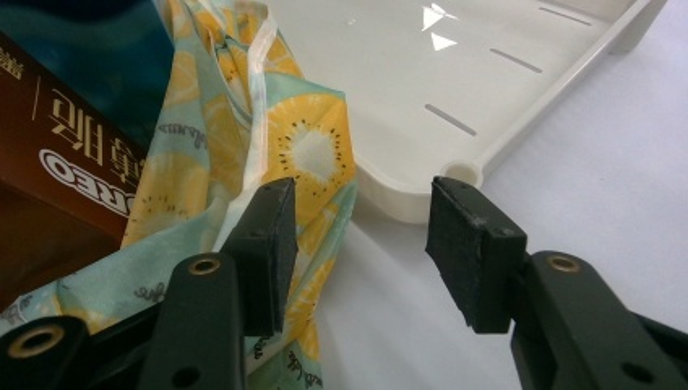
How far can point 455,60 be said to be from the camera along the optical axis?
228mm

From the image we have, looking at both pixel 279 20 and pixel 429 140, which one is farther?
pixel 279 20

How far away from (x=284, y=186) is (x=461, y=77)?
0.557 ft

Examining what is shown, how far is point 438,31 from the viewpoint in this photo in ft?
0.808

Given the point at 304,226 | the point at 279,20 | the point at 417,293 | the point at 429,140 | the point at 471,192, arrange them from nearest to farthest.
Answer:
the point at 471,192, the point at 304,226, the point at 417,293, the point at 429,140, the point at 279,20

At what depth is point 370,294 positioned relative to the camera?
159mm

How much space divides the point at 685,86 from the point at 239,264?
25.1cm

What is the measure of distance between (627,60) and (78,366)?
280 mm

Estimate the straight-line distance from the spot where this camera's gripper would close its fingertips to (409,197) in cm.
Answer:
3.5

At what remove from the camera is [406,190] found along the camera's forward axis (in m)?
0.142

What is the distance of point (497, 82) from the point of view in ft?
0.696

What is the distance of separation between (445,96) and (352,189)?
11.5 centimetres

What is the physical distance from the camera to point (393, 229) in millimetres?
173

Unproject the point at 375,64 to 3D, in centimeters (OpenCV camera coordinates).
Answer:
(2.2, -8.8, 23.8)

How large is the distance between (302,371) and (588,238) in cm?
13.6

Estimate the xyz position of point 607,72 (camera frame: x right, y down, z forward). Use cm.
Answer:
(15.5, -7.2, 20.6)

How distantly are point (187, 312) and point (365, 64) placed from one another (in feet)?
0.710

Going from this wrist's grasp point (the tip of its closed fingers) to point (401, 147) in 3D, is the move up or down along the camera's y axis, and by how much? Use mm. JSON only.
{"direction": "up", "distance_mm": 33}

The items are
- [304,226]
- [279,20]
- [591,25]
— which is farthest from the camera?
[279,20]

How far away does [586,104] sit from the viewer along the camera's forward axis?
19.6cm

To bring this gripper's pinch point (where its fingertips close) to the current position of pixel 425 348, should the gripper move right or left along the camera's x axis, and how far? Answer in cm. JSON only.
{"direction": "right", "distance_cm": 2.5}

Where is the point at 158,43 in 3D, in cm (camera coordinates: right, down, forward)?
(-7.2, -5.9, 13.6)

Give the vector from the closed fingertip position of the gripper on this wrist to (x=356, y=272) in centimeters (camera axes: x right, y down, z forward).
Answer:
(-0.3, 3.0, 5.3)

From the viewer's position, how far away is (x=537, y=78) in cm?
20.8

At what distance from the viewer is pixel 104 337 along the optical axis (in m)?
0.061

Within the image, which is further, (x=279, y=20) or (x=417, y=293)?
(x=279, y=20)

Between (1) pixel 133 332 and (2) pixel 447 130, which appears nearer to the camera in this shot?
(1) pixel 133 332
